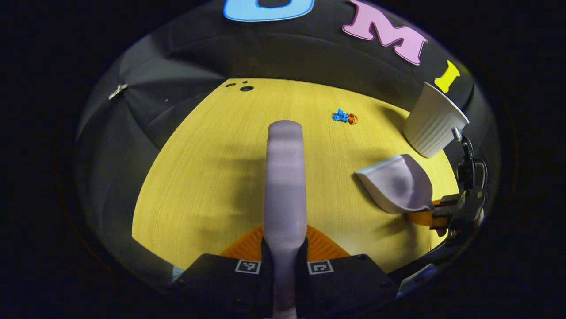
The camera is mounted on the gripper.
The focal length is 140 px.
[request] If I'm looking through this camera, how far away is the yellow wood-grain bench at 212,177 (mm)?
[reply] Approximately 247 mm.
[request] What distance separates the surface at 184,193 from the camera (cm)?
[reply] Approximately 22.0 cm.
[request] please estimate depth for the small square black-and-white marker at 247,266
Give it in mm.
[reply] Approximately 59 mm.
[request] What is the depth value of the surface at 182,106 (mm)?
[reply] Approximately 485 mm.
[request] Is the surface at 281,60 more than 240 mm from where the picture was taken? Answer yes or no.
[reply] Yes.
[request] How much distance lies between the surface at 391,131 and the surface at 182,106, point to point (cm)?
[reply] Approximately 86.6 cm.
